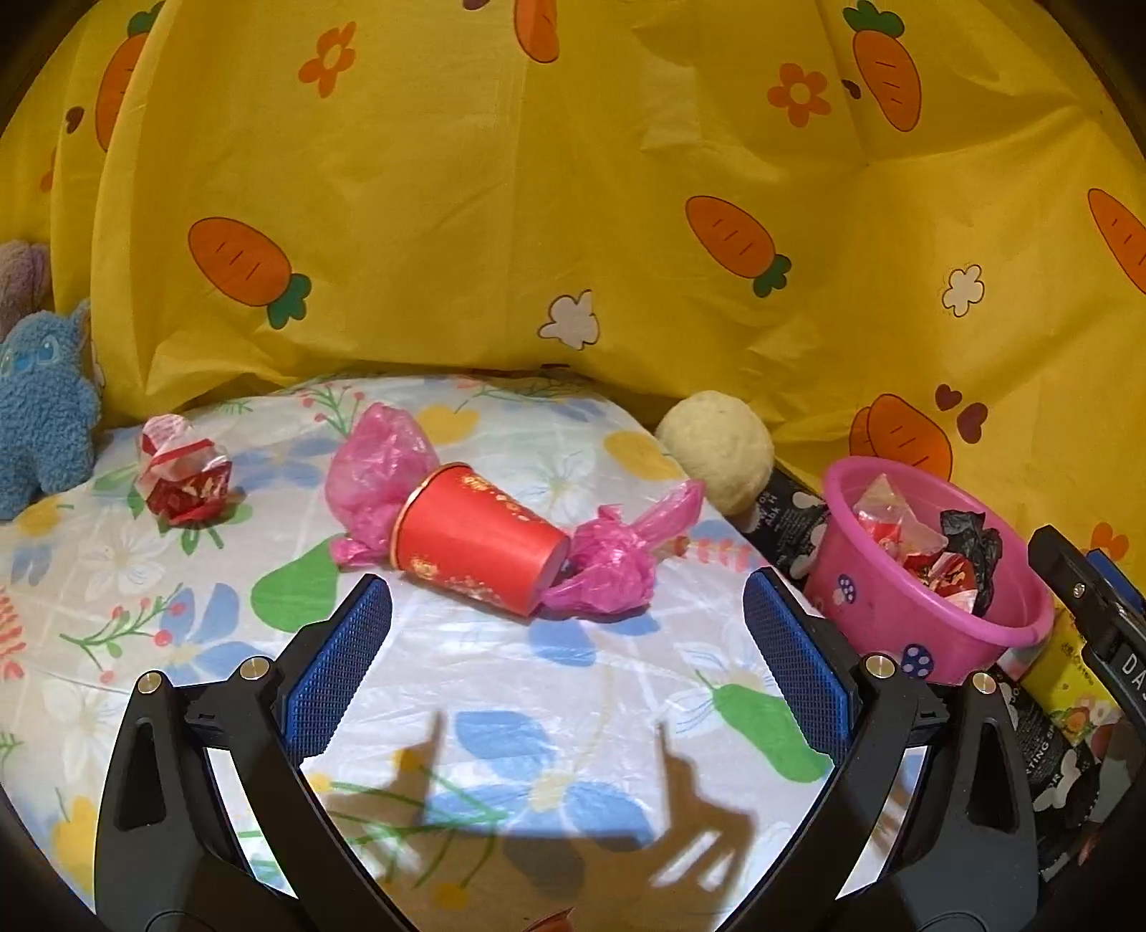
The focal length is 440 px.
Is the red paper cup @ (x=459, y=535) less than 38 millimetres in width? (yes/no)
no

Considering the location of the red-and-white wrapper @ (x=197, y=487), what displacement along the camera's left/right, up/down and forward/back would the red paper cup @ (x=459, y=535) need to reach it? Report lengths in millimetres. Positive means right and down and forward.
(-204, -20, 3)

